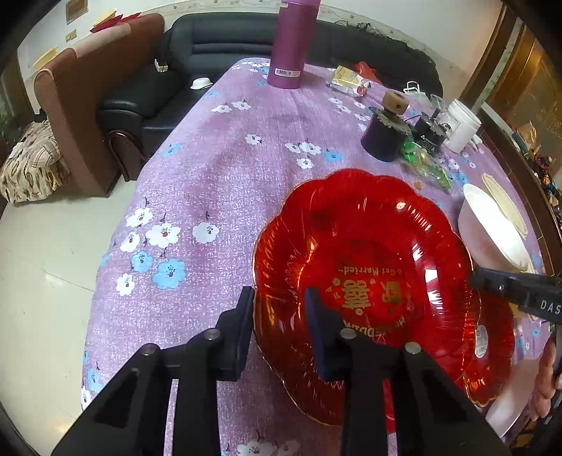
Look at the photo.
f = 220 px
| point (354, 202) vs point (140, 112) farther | point (140, 112) |
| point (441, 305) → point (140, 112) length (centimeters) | 116.1 |
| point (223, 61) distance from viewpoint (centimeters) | 89.0 |
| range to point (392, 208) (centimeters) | 17.7 |
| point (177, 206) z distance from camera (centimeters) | 16.6 |
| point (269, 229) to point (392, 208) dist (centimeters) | 11.7 |
